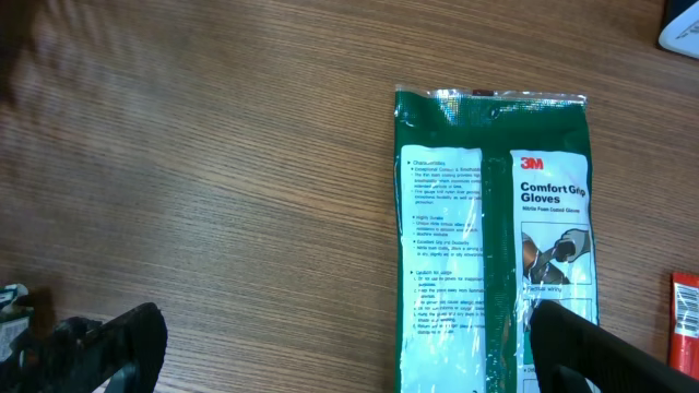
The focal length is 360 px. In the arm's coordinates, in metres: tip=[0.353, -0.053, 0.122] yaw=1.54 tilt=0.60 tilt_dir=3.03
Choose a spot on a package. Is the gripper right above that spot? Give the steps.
Package: at (494, 168)
Where the gripper would land: (337, 280)
Offset right in the picture ≈ 0.100 m
Offset up in the picture ≈ 0.073 m
Picture right, in the arm's axes = (cos(yaw), sin(yaw)) = (cos(1.54), sin(1.54)) = (0.031, 1.000)
Picture up, in the arm's axes = (-sin(yaw), cos(yaw)) = (-1.000, 0.031)
Move = offset right * picture right + offset up * picture up = 0.100 * (0.031, 1.000) + 0.073 * (-1.000, 0.031) = (-0.070, 0.102) m
Goal = tip + move = (0.353, -0.053) + (-0.070, 0.102) = (0.283, 0.049) m
Distance to move = sqrt((-0.070)^2 + 0.102^2) = 0.124 m
Lined up (within 0.02 m)? 0.124 >= 0.02, so no
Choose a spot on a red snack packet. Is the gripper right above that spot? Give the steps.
Red snack packet: at (683, 305)
Where the gripper would land: (337, 280)
Offset right in the picture ≈ 0.230 m
Offset up in the picture ≈ -0.014 m
Picture right, in the arm's axes = (cos(yaw), sin(yaw)) = (cos(1.54), sin(1.54)) = (0.031, 1.000)
Picture up, in the arm's axes = (-sin(yaw), cos(yaw)) = (-1.000, 0.031)
Move = offset right * picture right + offset up * picture up = 0.230 * (0.031, 1.000) + (-0.014) * (-1.000, 0.031) = (0.021, 0.230) m
Goal = tip + move = (0.353, -0.053) + (0.021, 0.230) = (0.374, 0.177) m
Distance to move = sqrt(0.021^2 + 0.230^2) = 0.231 m
Lined up (within 0.02 m)? 0.231 >= 0.02, so no
